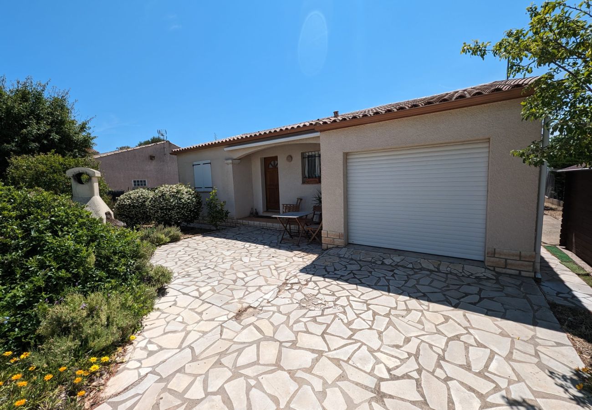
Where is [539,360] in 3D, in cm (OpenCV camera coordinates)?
(246, 157, 248)

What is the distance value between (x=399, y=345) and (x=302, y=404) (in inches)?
52.7

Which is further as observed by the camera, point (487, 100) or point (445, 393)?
point (487, 100)

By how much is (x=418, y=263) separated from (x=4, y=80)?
17.7 metres

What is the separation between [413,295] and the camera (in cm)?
388

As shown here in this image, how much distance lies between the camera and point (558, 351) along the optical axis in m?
2.60

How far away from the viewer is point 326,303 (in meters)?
3.77

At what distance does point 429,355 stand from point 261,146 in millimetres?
7756

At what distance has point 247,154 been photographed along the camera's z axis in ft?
33.1

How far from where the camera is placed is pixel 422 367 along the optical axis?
96.2 inches

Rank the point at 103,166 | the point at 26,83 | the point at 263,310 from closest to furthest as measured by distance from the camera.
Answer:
the point at 263,310 < the point at 26,83 < the point at 103,166

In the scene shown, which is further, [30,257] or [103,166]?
[103,166]

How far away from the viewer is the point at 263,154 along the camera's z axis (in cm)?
1092

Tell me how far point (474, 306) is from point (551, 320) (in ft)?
2.60

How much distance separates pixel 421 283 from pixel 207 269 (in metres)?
4.26

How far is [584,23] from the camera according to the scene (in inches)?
95.6

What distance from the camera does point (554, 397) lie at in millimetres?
2062

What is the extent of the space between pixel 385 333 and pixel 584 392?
1631mm

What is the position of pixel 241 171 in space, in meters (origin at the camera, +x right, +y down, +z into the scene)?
(-2.38, -1.47, 10.64)

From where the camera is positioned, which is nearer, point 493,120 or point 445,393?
point 445,393

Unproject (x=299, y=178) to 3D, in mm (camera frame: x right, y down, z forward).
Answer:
(138, -1059, 9930)

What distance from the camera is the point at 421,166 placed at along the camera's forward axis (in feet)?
17.0

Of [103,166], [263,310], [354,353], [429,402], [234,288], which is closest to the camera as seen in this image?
[429,402]
